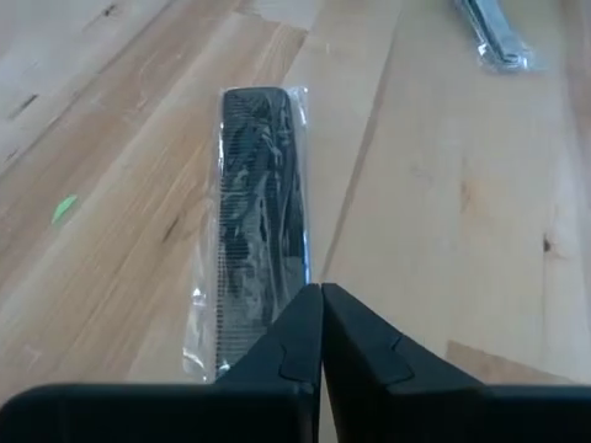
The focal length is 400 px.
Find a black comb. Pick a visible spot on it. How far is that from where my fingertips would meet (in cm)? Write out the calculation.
Where the fingertips would meet: pixel (326, 295), depth ≈ 11.0 cm
Black comb: pixel (264, 266), depth ≈ 12.6 cm
Ahead = object depth - fingertip depth = 12.6 - 11.0 = 1.6 cm
Right of the fingertips ≈ -1.8 cm
Down from the fingertips ≈ -0.6 cm
Total distance = √(ahead² + right² + down²) = √(1.6² + (-1.8)² + (-0.6)²) = 2.5 cm
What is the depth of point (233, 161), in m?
0.147
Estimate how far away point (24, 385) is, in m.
0.106
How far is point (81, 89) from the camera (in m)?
0.173
